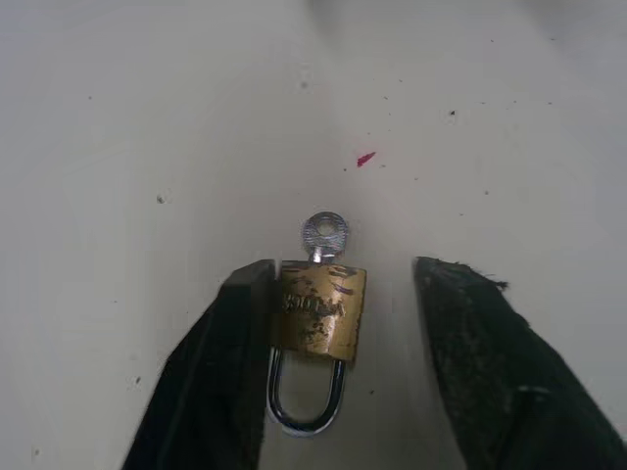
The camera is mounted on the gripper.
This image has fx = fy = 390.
Question: Determine the physical width of the padlock located at (323, 293).
(1) 20 mm
(2) 39 mm
Answer: 1

Question: length the padlock located at (323, 293) please
(1) 29 mm
(2) 58 mm
(3) 41 mm
Answer: 2

Question: Report the depth value at the padlock located at (323, 293).
(1) 175 mm
(2) 93 mm
Answer: 2

